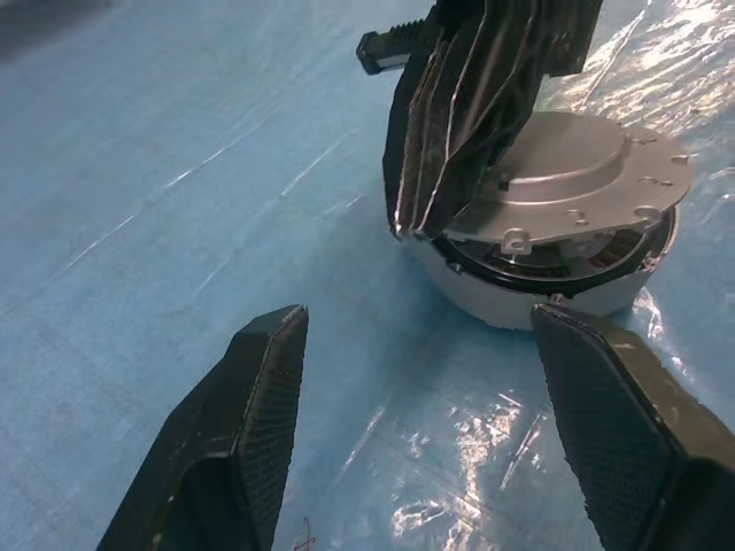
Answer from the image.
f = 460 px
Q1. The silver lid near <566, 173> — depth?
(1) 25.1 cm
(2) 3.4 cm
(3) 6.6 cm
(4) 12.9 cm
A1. 4

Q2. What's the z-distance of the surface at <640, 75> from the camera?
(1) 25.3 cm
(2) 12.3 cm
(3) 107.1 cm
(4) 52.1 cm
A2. 1

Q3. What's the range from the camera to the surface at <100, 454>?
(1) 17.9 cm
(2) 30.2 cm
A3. 1

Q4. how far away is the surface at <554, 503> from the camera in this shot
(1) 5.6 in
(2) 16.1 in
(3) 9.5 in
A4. 1

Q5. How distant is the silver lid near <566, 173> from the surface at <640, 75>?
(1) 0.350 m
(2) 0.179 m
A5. 2

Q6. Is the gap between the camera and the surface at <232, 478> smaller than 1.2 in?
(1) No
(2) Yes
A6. 1

